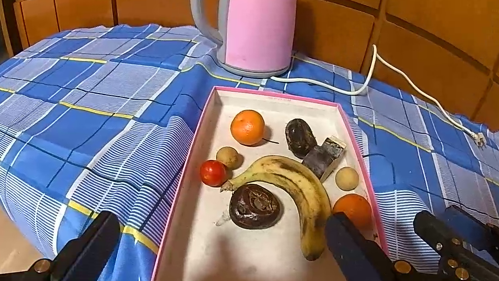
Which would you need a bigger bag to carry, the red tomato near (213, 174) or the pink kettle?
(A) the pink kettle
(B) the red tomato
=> A
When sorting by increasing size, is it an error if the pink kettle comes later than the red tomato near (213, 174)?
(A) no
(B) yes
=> A
